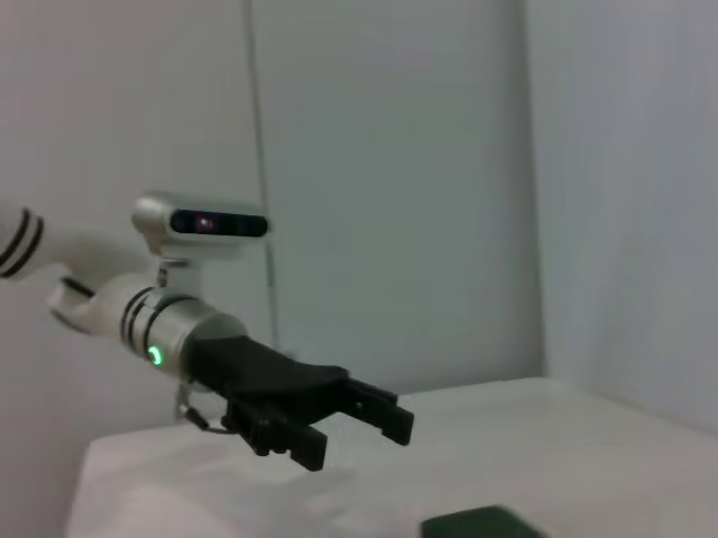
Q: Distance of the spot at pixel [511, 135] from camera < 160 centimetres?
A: yep
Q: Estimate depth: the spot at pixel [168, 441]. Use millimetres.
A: 762
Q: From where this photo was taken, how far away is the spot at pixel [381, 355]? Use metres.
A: 0.925
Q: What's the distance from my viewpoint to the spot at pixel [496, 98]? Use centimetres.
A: 94.1
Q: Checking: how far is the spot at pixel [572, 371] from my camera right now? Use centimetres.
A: 91.6
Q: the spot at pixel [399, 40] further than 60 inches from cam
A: nope
